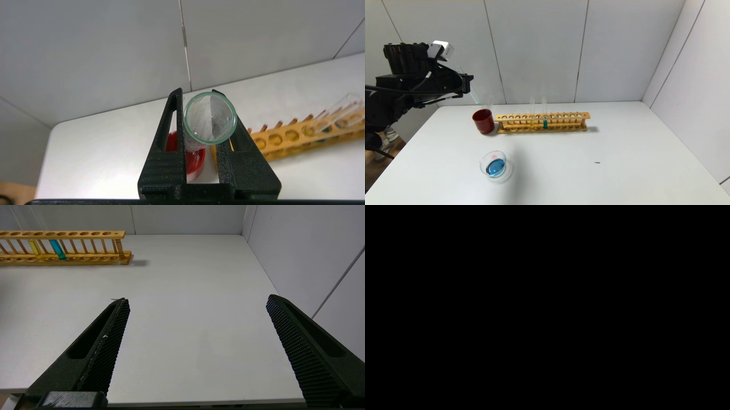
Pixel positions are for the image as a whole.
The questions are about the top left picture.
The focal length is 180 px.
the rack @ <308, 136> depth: 31.2 centimetres
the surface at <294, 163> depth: 37.0 centimetres
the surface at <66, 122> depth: 50.3 centimetres
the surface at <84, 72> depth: 38.3 centimetres
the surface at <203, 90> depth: 49.9 centimetres
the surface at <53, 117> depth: 48.7 centimetres
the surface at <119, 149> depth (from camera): 43.8 centimetres
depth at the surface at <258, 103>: 45.4 centimetres
